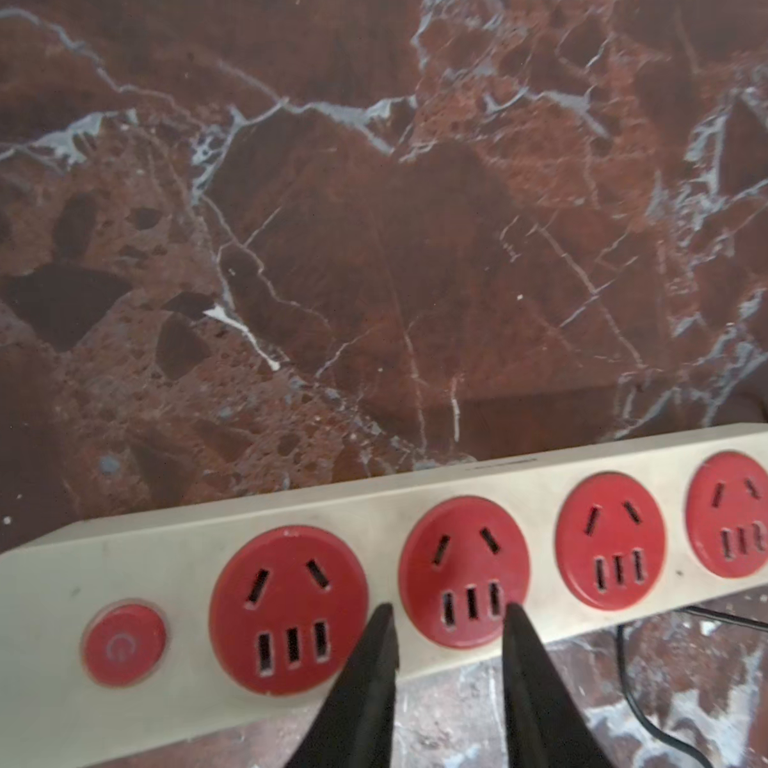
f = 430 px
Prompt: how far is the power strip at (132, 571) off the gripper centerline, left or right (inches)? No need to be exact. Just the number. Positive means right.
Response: -3

